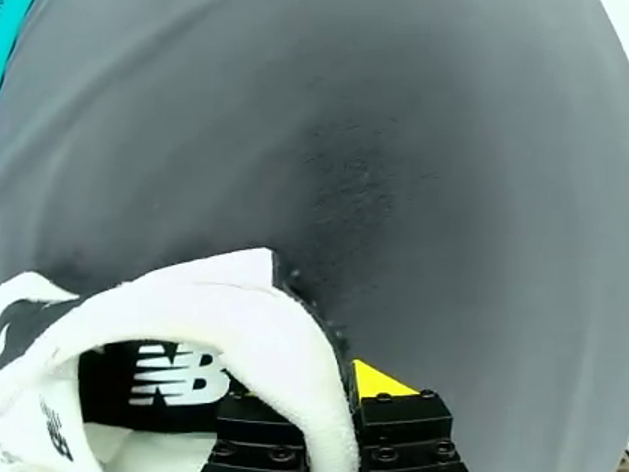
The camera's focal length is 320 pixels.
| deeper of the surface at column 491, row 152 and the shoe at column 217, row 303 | The surface at column 491, row 152 |
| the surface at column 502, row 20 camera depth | 6.5 inches |
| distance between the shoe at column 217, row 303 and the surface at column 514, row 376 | 7.7 inches |
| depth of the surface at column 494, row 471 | 6.6 inches |
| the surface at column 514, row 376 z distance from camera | 6.5 inches |
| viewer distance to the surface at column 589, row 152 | 6.5 inches |
